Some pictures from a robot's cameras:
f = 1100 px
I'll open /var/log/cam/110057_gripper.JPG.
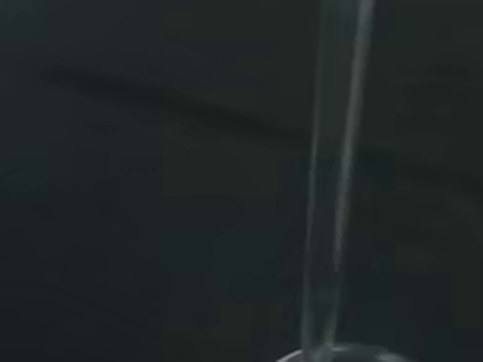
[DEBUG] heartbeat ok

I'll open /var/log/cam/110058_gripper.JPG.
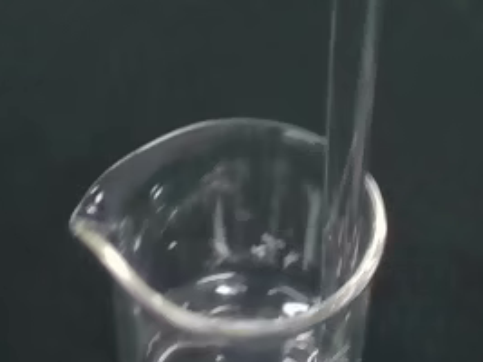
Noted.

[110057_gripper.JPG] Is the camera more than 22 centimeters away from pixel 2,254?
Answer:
yes
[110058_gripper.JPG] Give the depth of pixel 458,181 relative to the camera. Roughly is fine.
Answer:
It's about 40 centimeters away.
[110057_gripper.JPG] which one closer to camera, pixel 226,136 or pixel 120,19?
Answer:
Pixel 226,136.
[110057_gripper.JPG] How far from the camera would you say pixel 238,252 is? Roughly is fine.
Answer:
Looks like 53 centimeters.
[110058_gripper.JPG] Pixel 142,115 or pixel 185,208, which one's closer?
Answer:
Going with pixel 185,208.
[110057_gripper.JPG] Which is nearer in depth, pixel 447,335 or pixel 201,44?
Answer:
It looks like pixel 447,335 is nearer.
